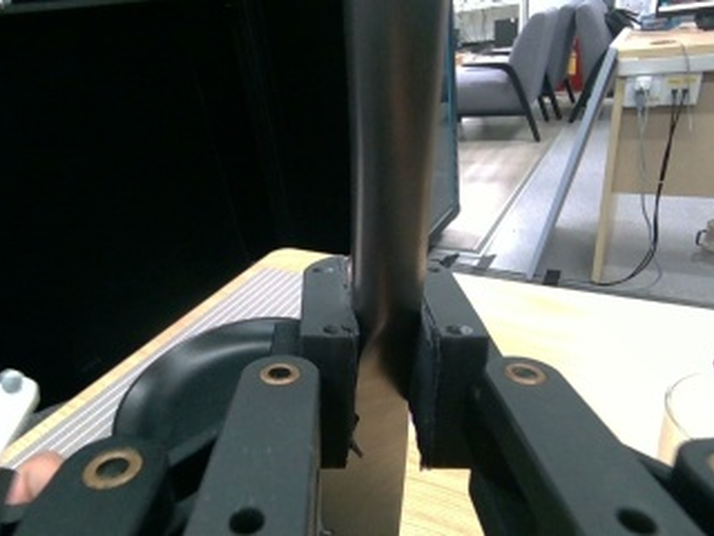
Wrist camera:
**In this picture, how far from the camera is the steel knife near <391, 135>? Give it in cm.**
6.7

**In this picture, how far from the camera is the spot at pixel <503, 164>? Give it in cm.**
290.5

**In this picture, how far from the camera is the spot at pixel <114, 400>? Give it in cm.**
46.1

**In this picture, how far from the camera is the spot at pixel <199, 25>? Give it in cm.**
132.7

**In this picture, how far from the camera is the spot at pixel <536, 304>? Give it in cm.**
51.7

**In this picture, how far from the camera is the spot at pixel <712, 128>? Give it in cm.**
134.0

